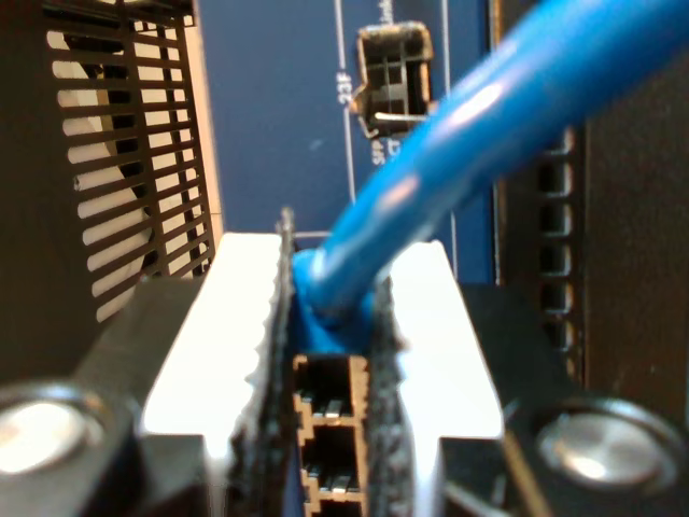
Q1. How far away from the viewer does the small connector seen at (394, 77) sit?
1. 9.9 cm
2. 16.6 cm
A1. 1. 9.9 cm

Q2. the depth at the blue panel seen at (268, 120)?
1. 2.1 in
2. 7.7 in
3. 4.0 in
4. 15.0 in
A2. 3. 4.0 in

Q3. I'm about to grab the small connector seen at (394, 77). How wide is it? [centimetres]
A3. 1.0 cm.

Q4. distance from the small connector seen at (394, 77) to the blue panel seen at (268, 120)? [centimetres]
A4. 2.1 cm.

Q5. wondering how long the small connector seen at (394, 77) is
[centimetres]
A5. 1.6 cm.

